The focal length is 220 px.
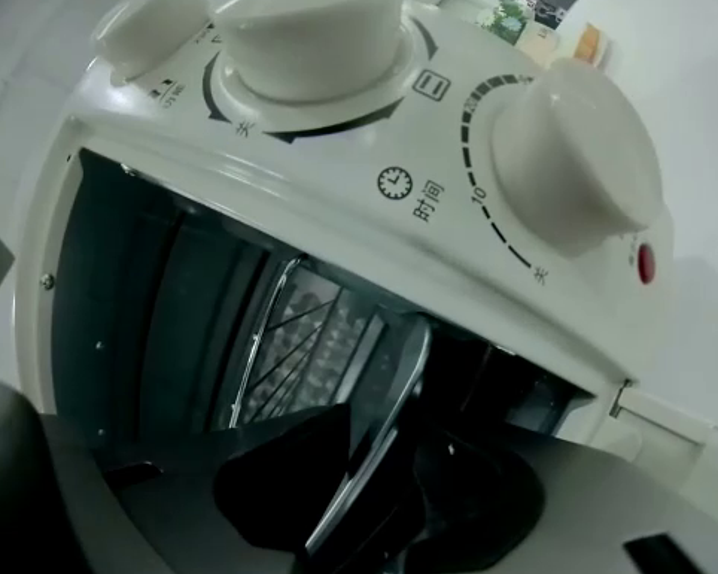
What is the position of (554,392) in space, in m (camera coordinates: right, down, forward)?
(0.078, 0.042, 0.066)

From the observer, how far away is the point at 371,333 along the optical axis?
0.270m

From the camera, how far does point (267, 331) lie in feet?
0.903

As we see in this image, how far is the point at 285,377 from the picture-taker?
0.283 metres

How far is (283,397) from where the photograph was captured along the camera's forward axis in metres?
0.284

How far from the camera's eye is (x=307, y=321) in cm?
28.0

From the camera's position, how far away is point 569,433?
50 millimetres

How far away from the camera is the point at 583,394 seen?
0.171ft

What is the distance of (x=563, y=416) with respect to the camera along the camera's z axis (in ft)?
0.181

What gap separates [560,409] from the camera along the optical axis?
5.9 centimetres
